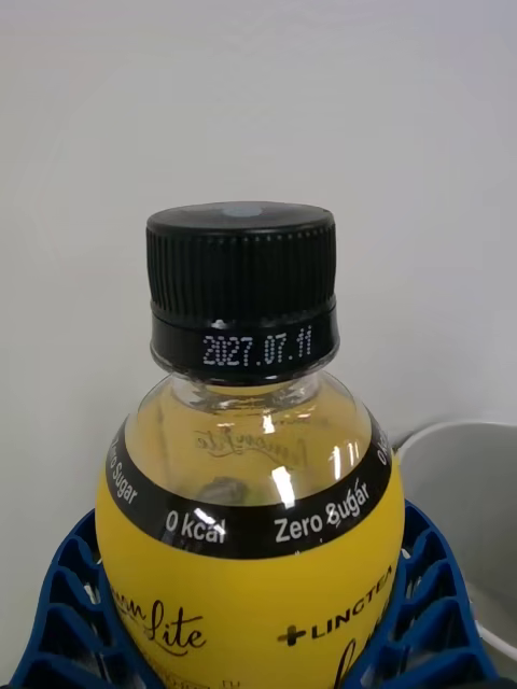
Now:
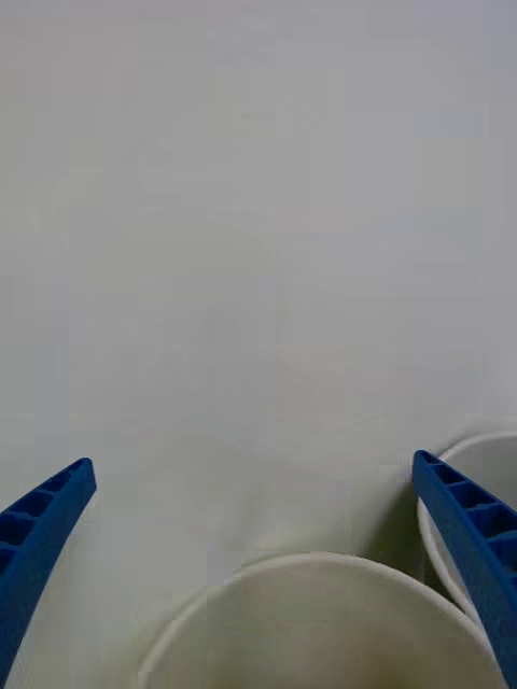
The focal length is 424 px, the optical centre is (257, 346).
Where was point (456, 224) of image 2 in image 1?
[444, 227]
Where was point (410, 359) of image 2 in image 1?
[390, 349]
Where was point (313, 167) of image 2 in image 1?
[313, 167]
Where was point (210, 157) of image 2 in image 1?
[217, 154]
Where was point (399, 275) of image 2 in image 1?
[385, 271]
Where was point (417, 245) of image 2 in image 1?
[405, 245]
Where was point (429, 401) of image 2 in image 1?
[404, 388]
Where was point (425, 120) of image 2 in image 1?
[423, 127]
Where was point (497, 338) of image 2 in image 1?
[473, 336]
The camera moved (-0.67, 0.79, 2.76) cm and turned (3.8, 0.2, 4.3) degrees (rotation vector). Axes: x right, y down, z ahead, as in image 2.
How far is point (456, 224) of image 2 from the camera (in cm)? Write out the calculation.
Match in image 1: (444, 227)
Lens distortion: small
Without the rotation = (444, 227) rotated by (-3.8, -0.2, -4.3) degrees = (431, 244)
Parallax in x = 431 - 456 = -25 px
Pixels from centre = 431 - 257 = 174 px
Depth = (focal length × move right - pixels from centre × move ahead) / parallax = (424 × (-0.67) - 174 × 2.76) / (-25) = (-284.08 - 480.24) / (-25) = -764.32 / (-25) = 30.6 cm
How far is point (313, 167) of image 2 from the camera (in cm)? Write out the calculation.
Match in image 1: (313, 167)
Lens distortion: small
Without the rotation = (313, 167) rotated by (-3.8, -0.2, -4.3) degrees = (298, 196)
Parallax in y = 196 - 167 = 29 px
Pixels from centre = 196 - 346 = -150 px
Depth = (focal length × move down - pixels from centre × move ahead) / parallax = (424 × 0.79 - (-150) × 2.76) / 29 = (334.96 - (-414)) / 29 = 748.96 / 29 = 25.8 cm
